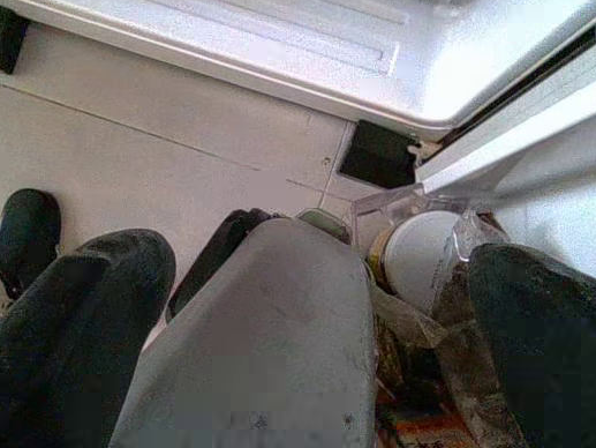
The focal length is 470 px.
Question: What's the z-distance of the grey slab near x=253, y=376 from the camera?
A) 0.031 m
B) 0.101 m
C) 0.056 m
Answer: B

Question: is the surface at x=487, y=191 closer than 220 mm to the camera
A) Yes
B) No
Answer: B

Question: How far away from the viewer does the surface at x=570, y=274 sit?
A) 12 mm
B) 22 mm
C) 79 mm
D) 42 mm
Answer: C

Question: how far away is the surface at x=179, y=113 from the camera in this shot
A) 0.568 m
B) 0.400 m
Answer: A

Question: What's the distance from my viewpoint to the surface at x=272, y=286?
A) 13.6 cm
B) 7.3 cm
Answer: A

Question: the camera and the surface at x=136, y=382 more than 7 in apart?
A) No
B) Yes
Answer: A

